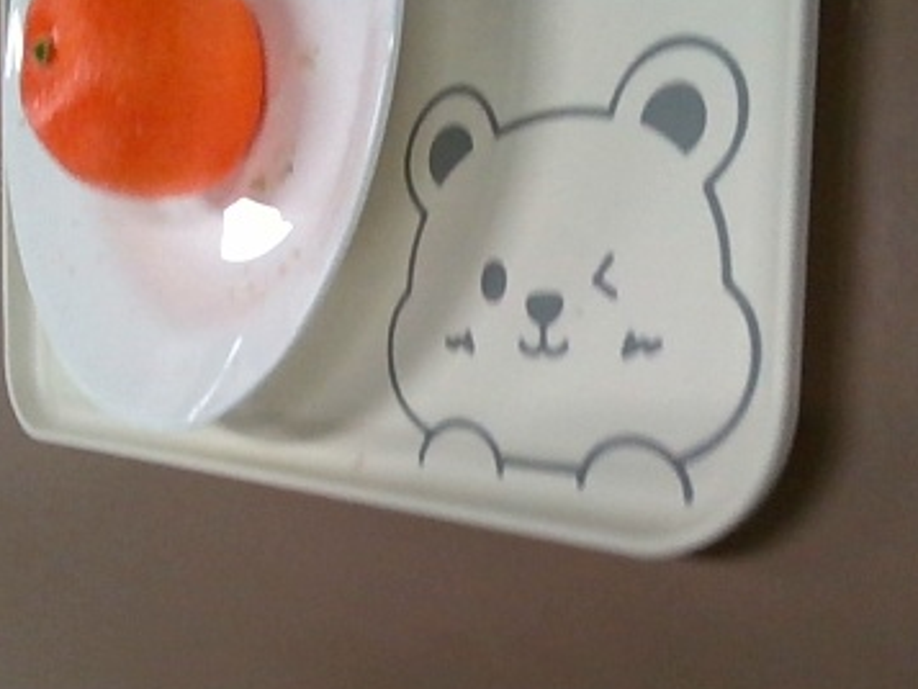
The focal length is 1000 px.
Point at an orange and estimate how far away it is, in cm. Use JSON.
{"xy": [140, 83], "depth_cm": 27.9}
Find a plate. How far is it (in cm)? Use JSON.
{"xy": [168, 299], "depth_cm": 36.7}
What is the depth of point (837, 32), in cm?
19.6
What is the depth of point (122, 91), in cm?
27.9
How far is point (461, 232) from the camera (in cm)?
26.6
